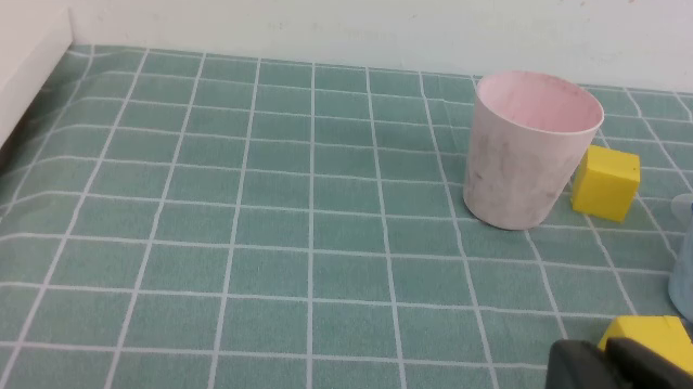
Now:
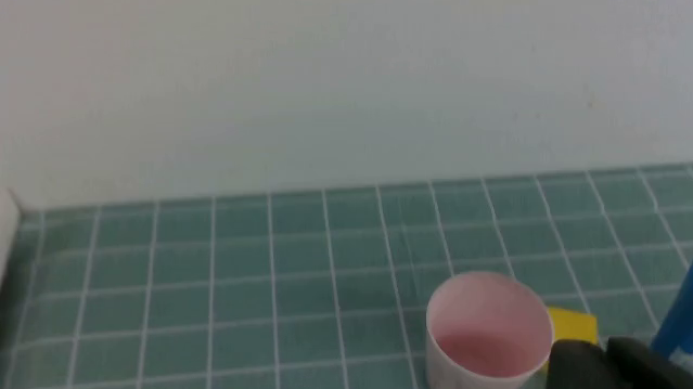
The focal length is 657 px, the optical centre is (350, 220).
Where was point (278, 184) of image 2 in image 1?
[323, 54]
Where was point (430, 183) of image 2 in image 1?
[471, 76]
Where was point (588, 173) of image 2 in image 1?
[625, 89]
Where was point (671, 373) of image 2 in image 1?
on the gripper
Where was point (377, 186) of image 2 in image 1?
[420, 72]
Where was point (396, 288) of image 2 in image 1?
[434, 139]
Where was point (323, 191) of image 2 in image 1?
[367, 68]
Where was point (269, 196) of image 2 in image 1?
[314, 64]
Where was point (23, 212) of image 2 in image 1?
[75, 43]
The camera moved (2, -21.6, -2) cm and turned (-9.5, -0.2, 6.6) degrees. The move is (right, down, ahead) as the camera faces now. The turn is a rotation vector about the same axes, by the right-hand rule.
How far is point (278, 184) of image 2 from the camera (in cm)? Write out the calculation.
Same point in image 1: (323, 54)
Lens distortion: small
With the camera's turn undone = (323, 54) rotated by (9.5, 0.2, -6.6) degrees = (297, -63)
Disparity in y = -63 - 184 = -247 px
Pixels from centre = -63 - 220 = -283 px
Depth = (focal length × move down - pixels from centre × move ahead) / disparity = (657 × (-21.6) - (-283) × (-2)) / (-247) = (-14191.2 - 566) / (-247) = -14757.2 / (-247) = 59.7 cm
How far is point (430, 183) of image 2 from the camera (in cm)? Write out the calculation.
Same point in image 1: (471, 76)
Lens distortion: small
With the camera's turn undone = (471, 76) rotated by (9.5, 0.2, -6.6) degrees = (455, -58)
Disparity in y = -58 - 183 = -241 px
Pixels from centre = -58 - 220 = -278 px
Depth = (focal length × move down - pixels from centre × move ahead) / disparity = (657 × (-21.6) - (-278) × (-2)) / (-241) = (-14191.2 - 556) / (-241) = -14747.2 / (-241) = 61.2 cm
